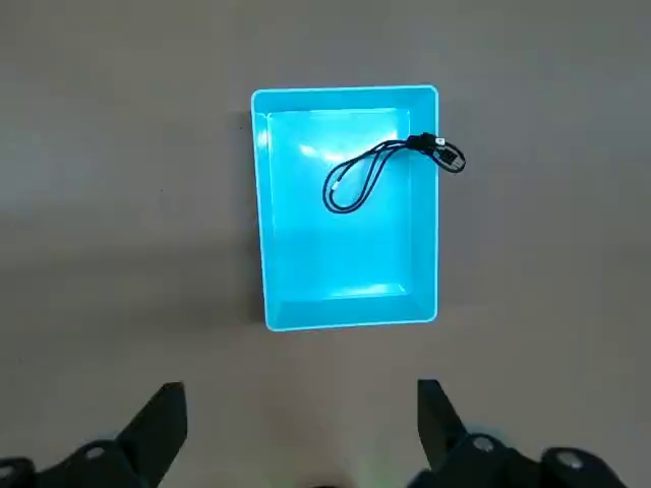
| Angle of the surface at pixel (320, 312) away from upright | 5° |
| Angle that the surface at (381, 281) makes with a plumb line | 89° |
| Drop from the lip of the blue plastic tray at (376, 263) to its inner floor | 0.091 m |
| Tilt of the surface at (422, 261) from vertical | 5° |
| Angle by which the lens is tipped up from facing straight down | 10° |
